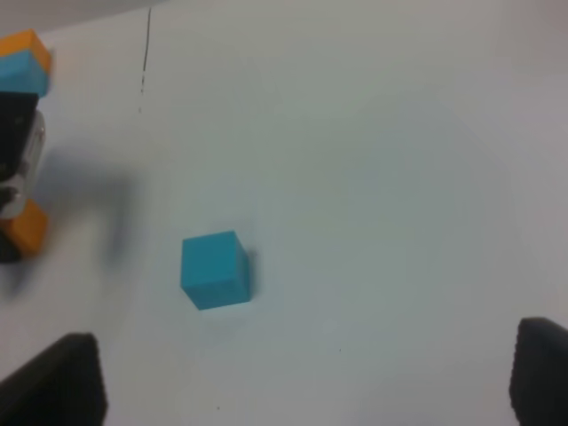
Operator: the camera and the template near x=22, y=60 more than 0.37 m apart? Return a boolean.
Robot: true
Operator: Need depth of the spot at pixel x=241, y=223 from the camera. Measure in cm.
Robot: 46.6 cm
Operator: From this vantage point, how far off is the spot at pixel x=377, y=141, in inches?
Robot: 19.5 in
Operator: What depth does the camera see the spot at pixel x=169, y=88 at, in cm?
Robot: 60.0 cm
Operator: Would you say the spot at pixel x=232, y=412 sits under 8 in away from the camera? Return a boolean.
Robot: false
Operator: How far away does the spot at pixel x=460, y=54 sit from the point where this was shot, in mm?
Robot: 550 mm
